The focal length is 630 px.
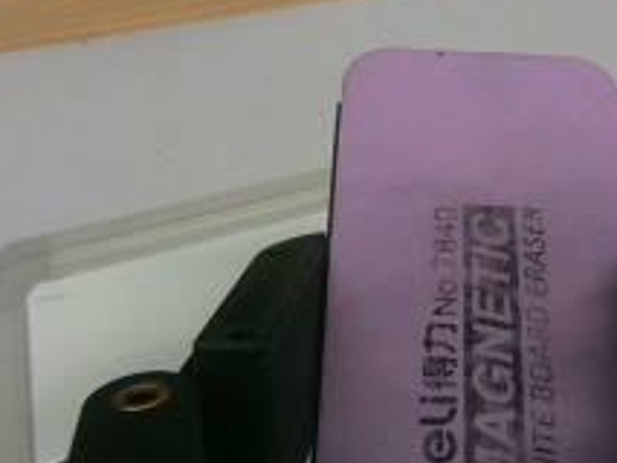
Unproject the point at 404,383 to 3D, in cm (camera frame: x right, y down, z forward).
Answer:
(1.2, 2.0, 7.9)

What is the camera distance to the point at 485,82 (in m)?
0.098

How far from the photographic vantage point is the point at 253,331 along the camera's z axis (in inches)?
2.74

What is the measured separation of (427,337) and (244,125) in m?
0.189

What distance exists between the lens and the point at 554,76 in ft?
0.317

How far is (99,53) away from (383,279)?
240mm

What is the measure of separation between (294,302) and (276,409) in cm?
1.4

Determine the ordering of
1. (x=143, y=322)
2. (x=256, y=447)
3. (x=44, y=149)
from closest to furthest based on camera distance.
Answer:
(x=256, y=447) < (x=143, y=322) < (x=44, y=149)

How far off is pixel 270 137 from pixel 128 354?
101mm

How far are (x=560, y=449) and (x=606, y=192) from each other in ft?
0.128

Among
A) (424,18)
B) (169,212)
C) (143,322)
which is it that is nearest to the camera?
(143,322)

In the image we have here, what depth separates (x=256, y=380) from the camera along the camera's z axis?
0.067 meters

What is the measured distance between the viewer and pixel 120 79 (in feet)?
0.914

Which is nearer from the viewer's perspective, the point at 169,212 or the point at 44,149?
the point at 169,212

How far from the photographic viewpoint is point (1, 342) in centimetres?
19.9

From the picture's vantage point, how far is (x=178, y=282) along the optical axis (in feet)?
0.678

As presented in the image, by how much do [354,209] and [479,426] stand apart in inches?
1.39

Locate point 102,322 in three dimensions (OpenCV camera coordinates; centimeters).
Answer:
(-6.1, 2.8, 20.1)

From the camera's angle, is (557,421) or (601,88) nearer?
(557,421)

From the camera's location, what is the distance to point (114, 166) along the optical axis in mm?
251

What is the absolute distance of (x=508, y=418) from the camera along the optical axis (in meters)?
0.075

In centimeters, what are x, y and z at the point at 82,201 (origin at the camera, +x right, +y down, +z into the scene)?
(-7.9, -1.1, 24.3)

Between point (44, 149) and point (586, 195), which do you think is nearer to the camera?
point (586, 195)
